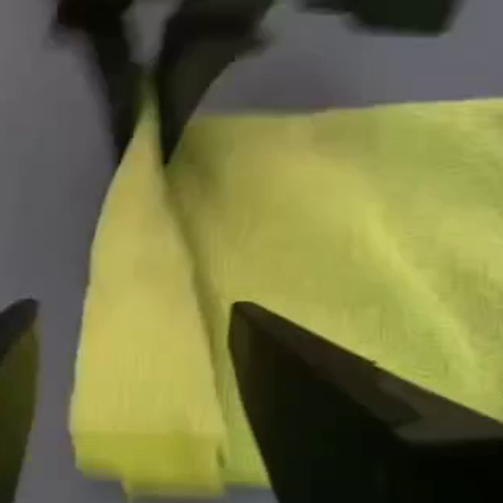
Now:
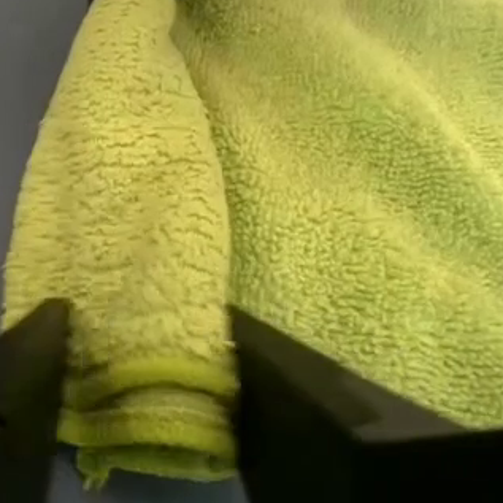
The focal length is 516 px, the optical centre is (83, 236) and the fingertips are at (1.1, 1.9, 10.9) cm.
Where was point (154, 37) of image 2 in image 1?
[149, 208]
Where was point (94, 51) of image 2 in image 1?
[107, 222]
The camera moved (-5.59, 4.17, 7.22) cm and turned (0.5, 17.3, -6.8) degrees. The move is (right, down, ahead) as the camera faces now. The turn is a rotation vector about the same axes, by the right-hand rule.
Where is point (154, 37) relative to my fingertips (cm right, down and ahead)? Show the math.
Match in image 1: (149, 208)
Lens distortion: small
Without the rotation = (149, 208) rotated by (-0.5, -17.3, 6.8) degrees = (-5, 211)
Disparity in y = 211 - 37 = 174 px
Pixels from centre = 211 - 236 = -25 px
Depth = (focal length * move down - pixels from centre * move ahead) / disparity = (516 * 4.17 - (-25) * 7.22) / 174 = (2151.72 - (-180.5)) / 174 = 2332.22 / 174 = 13.4 cm
Right of the camera = (x - centre x) * depth / focal length = (154 - 83) * 13.4 / 516 = 1.8 cm
Down from the camera = (y - centre y) * depth / focal length = (37 - 236) * 13.4 / 516 = -5.2 cm
Offset = (right, down, depth) - fingertips = (1.8, -5.2, 13.4) - (1.1, 1.9, 10.9) = (0.7, -7.1, 2.5) cm
Between the fingers? no
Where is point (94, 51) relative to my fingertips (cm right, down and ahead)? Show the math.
Match in image 1: (107, 222)
Lens distortion: small
Without the rotation = (107, 222) rotated by (-0.5, -17.3, 6.8) degrees = (-50, 220)
Disparity in y = 220 - 51 = 169 px
Pixels from centre = 220 - 236 = -16 px
Depth = (focal length * move down - pixels from centre * move ahead) / disparity = (516 * 4.17 - (-16) * 7.22) / 169 = (2151.72 - (-115.52)) / 169 = 2267.24 / 169 = 13.4 cm
Right of the camera = (x - centre x) * depth / focal length = (94 - 83) * 13.4 / 516 = 0.3 cm
Down from the camera = (y - centre y) * depth / focal length = (51 - 236) * 13.4 / 516 = -4.8 cm
Offset = (right, down, depth) - fingertips = (0.3, -4.8, 13.4) - (1.1, 1.9, 10.9) = (-0.8, -6.7, 2.5) cm
Between the fingers? no
